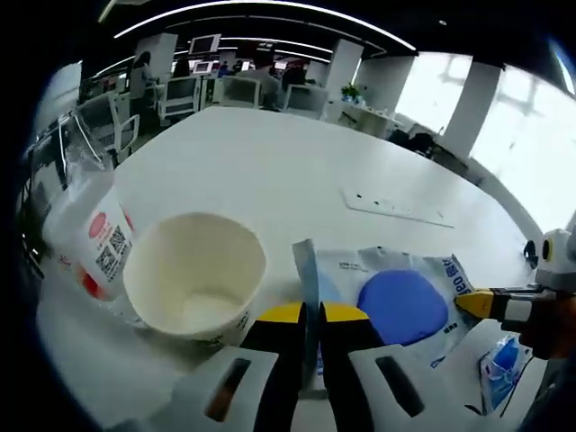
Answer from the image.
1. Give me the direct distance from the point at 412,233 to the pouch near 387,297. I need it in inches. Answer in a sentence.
The 3D distance between the point at 412,233 and the pouch near 387,297 comes to 7.2 inches.
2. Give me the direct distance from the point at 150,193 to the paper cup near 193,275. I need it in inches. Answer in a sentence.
The 3D distance between the point at 150,193 and the paper cup near 193,275 comes to 7.3 inches.
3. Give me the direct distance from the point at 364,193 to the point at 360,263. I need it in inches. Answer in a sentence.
The 3D distance between the point at 364,193 and the point at 360,263 comes to 7.9 inches.
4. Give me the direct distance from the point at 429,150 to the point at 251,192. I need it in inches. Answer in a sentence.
The 3D distance between the point at 429,150 and the point at 251,192 comes to 105.7 inches.
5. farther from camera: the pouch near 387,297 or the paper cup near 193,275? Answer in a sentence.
Between the pouch near 387,297 and the paper cup near 193,275, the object deeper in the scene is the pouch.
